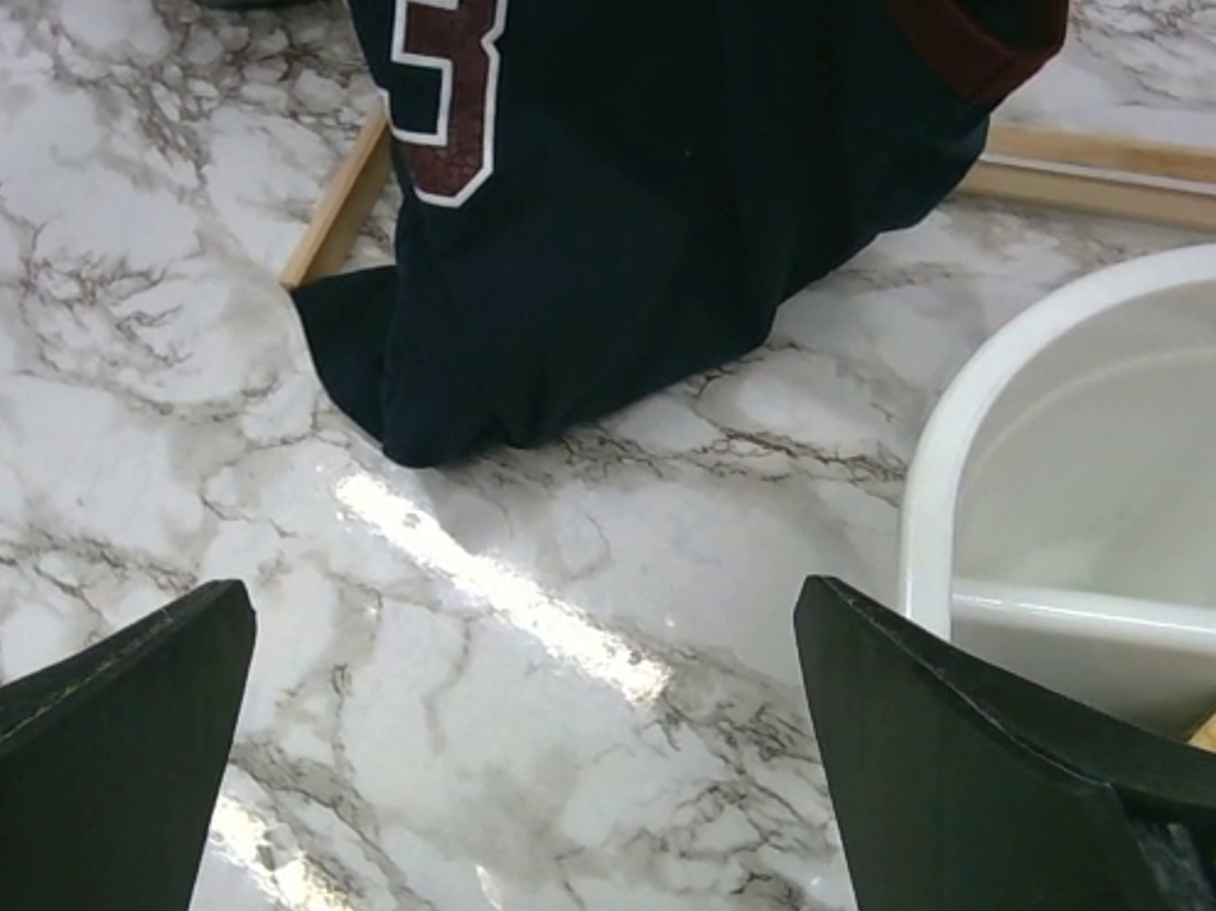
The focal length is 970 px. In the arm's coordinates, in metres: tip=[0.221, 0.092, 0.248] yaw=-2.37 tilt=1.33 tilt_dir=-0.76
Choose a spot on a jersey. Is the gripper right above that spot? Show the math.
Jersey: pixel (669, 94)
Spot straight below the gripper: (657, 801)
Gap right in the image ~ 0.030 m
Gap up in the image ~ 0.213 m
Image right, in the arm's axes = (cos(yaw), sin(yaw)) = (cos(-2.37), sin(-2.37)) = (-0.717, -0.697)
Image up, in the arm's axes = (-sin(yaw), cos(yaw)) = (0.697, -0.717)
Move = gap right * image right + gap up * image up = 0.030 * (-0.717, -0.697) + 0.213 * (0.697, -0.717) = (0.127, -0.174) m
New position = tip + move = (0.221, 0.092) + (0.127, -0.174) = (0.348, -0.082) m
Distance to move = sqrt(0.127**2 + (-0.174)**2) = 0.215 m
Lined up (within 0.02 m)? 0.215 >= 0.02, so no
